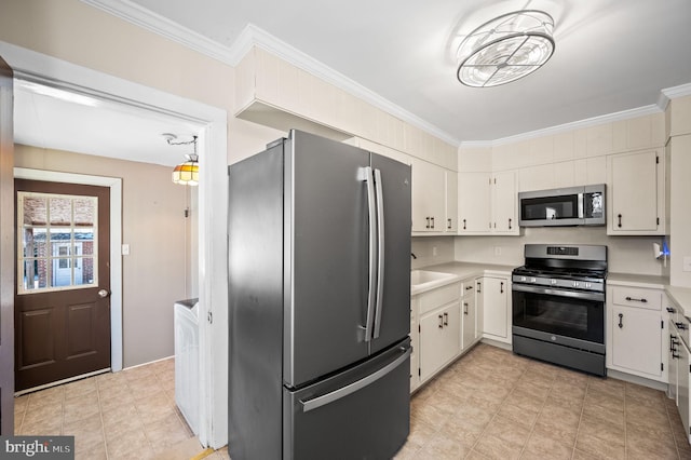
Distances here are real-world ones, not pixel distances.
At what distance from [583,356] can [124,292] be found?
482cm

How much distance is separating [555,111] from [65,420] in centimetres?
503

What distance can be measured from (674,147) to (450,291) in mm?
2137

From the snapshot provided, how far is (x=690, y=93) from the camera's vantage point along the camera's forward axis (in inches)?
90.6

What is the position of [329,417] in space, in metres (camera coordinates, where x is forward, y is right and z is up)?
(1.31, -0.07, -0.85)

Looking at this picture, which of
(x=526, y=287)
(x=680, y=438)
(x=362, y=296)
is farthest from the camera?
(x=526, y=287)

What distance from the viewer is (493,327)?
11.1 ft

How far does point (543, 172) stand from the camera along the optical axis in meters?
3.30

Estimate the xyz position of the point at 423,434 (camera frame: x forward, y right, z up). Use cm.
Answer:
(196, 53, -139)

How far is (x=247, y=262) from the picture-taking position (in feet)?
5.03

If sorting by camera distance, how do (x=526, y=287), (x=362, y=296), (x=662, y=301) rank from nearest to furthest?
(x=362, y=296)
(x=662, y=301)
(x=526, y=287)

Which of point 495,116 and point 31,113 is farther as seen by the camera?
point 495,116

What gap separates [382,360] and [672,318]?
2.30m

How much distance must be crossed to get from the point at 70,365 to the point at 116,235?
4.41 ft

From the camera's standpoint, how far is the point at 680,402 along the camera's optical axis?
6.27 ft

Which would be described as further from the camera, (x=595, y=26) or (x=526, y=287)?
(x=526, y=287)

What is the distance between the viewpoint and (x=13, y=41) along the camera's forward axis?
47.3 inches

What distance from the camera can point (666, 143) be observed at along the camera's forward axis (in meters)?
2.56

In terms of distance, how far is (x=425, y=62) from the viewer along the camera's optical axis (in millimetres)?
1957

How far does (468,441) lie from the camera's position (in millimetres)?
1909

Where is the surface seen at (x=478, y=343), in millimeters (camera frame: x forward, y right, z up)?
(3527, 1626, -1389)

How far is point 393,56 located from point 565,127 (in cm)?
240

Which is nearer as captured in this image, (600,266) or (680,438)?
(680,438)
